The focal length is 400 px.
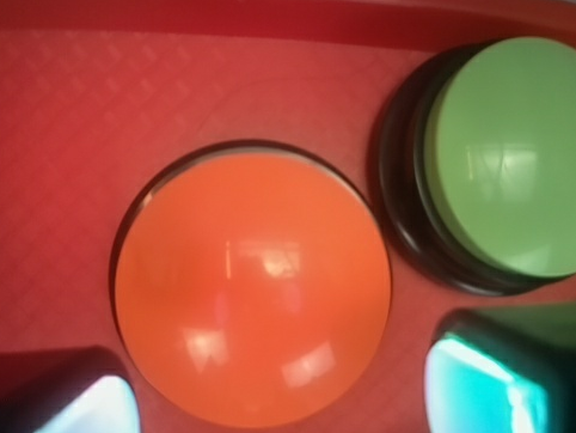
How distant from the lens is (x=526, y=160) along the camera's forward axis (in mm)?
106

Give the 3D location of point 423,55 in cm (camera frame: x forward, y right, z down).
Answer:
(14.0, 4.8, -5.7)

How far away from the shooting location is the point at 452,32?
13.3cm

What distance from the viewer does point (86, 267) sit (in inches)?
4.91

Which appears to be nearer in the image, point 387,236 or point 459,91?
point 459,91

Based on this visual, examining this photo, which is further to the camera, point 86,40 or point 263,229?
point 86,40

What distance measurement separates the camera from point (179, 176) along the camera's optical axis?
9.8cm

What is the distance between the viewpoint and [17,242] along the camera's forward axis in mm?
123

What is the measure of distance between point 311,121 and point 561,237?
0.08m

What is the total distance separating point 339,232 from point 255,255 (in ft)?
0.07

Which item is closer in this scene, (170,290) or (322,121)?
(170,290)

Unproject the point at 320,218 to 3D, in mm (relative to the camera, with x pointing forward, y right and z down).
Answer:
(101, 8, 0)

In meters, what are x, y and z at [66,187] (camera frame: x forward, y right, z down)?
(0.125, -0.072, -0.010)

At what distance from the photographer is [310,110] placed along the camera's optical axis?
0.441ft

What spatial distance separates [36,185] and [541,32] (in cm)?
17.9

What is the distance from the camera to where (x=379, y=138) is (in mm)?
126

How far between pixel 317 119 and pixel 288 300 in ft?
0.22

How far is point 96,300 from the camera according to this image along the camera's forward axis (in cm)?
12.5

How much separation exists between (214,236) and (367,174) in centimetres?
6.2

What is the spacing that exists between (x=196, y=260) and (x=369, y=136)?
7.5 centimetres

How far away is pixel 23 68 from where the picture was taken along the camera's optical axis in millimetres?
125
